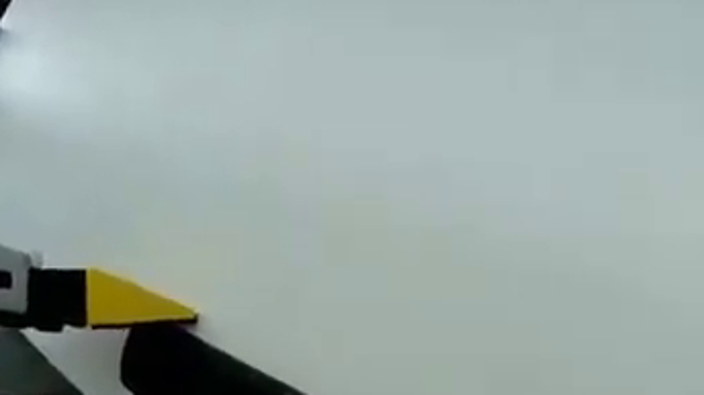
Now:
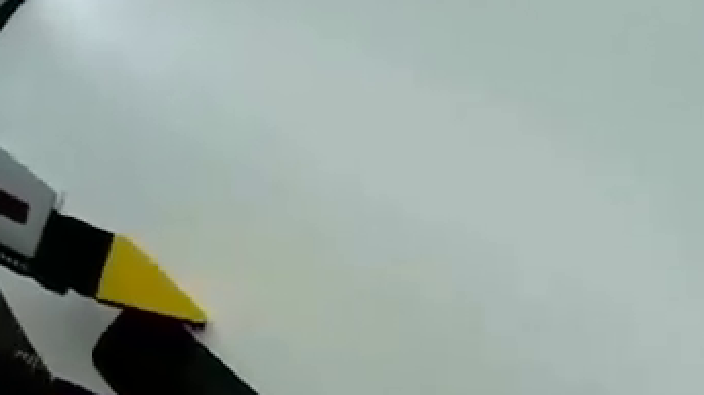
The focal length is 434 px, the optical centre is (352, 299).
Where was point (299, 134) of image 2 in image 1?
[229, 119]
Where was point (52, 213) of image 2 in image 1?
[30, 271]
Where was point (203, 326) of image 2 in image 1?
[195, 320]
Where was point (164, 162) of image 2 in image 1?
[131, 189]
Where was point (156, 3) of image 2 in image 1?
[89, 55]
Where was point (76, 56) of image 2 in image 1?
[40, 127]
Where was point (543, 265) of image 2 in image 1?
[480, 155]
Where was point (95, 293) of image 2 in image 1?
[87, 322]
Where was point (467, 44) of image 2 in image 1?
out of view
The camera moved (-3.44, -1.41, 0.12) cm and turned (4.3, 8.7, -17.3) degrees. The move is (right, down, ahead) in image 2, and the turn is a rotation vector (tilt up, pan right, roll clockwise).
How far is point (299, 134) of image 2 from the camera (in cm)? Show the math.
Same point in image 1: (229, 119)
Lens distortion: too large to triangulate
Estimated depth ≈ 17.3 cm
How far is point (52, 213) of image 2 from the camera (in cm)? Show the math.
Same point in image 1: (30, 271)
Lens distortion: too large to triangulate
Estimated depth ≈ 10.4 cm
